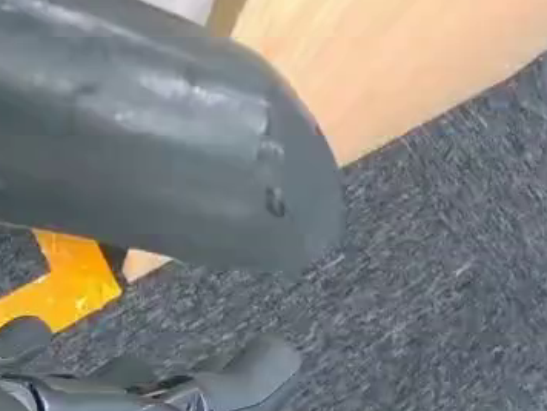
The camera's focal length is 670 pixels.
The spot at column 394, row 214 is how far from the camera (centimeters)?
80.4 cm
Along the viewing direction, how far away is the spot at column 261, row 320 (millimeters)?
723 mm
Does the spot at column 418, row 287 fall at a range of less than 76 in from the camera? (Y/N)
Y
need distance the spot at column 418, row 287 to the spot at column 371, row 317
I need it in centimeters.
6.7 cm
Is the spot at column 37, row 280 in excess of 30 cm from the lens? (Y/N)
Y
